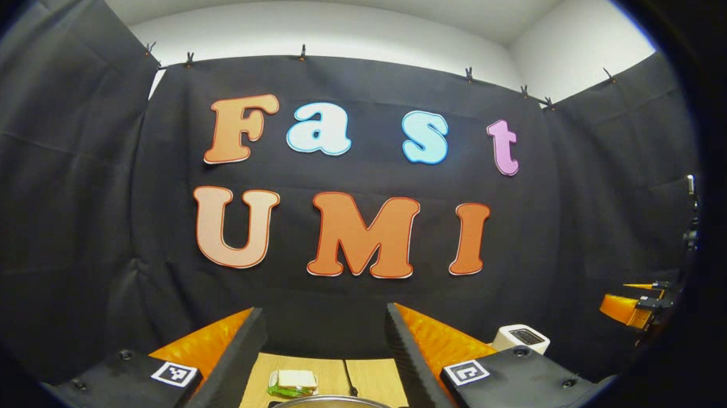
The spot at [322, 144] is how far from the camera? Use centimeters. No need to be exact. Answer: Around 83cm
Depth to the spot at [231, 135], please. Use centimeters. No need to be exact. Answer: Around 79cm
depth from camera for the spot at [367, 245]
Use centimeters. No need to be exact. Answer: Around 83cm
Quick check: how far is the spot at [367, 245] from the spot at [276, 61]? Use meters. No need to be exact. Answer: Around 0.90m
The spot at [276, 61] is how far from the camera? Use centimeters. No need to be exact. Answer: Around 85cm
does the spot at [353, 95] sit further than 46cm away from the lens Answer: Yes
